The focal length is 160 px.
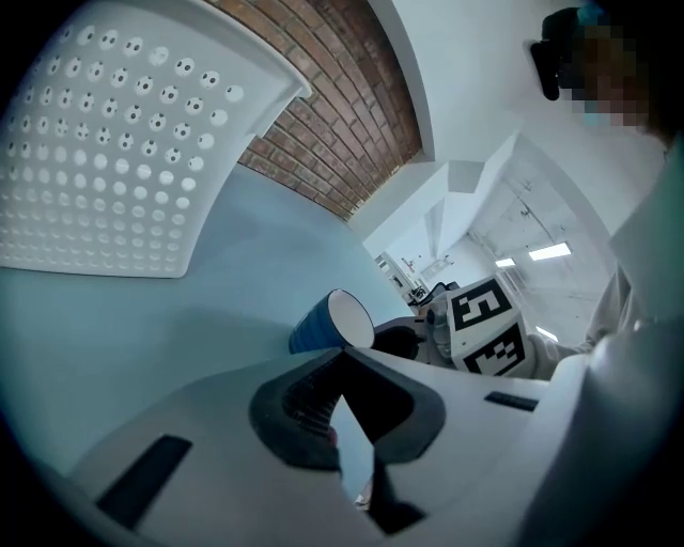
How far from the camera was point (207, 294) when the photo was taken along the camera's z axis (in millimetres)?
154

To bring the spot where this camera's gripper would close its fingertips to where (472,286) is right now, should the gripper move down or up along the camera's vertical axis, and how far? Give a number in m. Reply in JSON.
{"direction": "up", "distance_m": 0.037}

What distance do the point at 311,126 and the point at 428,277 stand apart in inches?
205.65

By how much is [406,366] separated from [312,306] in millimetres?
225

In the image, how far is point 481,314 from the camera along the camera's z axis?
11.0cm

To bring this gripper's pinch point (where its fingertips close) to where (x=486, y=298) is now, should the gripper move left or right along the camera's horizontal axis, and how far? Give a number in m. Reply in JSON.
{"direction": "right", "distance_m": 0.123}

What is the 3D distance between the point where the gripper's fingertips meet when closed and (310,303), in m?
0.185

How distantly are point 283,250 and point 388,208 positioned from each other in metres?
0.802

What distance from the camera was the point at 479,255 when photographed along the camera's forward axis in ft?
13.122

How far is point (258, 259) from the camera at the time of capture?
255mm

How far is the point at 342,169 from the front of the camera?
0.704 meters

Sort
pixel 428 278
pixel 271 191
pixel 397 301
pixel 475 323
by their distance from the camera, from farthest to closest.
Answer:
pixel 428 278, pixel 397 301, pixel 271 191, pixel 475 323

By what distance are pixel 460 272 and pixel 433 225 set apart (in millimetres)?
3214

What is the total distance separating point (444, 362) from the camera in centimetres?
12.5

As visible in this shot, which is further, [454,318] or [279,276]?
[279,276]

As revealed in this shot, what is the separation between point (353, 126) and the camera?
53.3 centimetres

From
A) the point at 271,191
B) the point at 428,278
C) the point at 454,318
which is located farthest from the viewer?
the point at 428,278

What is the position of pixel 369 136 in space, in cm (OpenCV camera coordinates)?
(12.3, -61.8, 60.7)

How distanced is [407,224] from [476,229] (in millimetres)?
4651

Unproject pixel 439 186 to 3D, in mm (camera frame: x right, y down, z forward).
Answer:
(662, -576, 926)

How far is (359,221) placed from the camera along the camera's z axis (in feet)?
3.360

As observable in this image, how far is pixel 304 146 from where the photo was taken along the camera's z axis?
51.8 cm

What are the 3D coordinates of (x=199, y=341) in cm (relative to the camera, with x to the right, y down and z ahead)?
(-13.9, 6.9, 11.8)

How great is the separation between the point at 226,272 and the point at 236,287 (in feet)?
0.087

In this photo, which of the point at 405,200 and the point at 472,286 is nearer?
the point at 472,286

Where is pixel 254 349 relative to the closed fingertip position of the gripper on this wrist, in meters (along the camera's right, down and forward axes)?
(-0.107, 0.037, 0.049)

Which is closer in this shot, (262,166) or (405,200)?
(262,166)
